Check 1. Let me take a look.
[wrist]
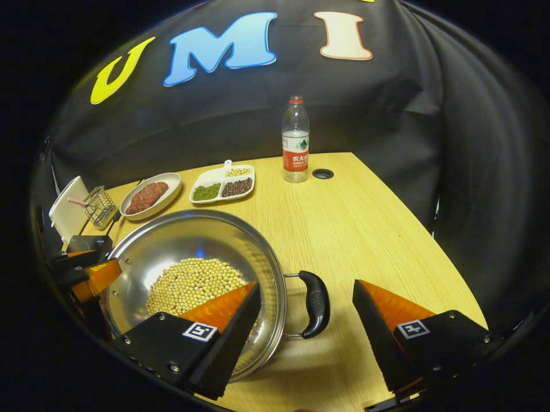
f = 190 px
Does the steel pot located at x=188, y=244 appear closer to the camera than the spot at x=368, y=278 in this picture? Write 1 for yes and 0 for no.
0

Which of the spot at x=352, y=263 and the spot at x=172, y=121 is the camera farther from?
spot at x=172, y=121

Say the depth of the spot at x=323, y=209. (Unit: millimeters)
338

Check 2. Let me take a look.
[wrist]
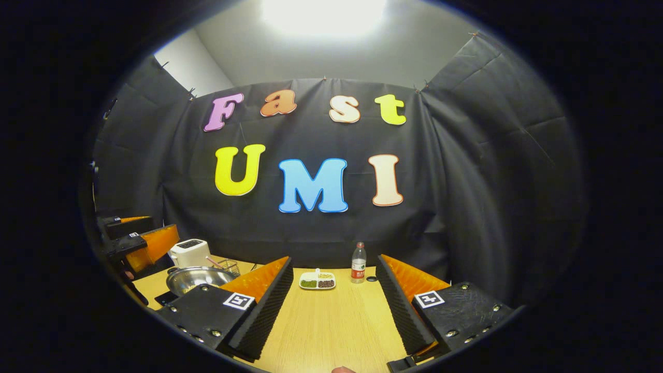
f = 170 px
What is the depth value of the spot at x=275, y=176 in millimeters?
807

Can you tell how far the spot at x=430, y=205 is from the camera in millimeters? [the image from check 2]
758

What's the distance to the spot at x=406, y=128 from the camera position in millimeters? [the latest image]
831

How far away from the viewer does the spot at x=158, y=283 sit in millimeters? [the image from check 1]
223

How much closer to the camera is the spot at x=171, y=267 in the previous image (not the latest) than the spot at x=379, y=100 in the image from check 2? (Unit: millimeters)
607

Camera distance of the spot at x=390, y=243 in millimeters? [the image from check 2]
784

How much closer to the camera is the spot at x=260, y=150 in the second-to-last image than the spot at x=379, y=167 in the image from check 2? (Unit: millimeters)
252

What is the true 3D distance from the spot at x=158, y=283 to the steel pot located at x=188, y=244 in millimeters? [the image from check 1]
95

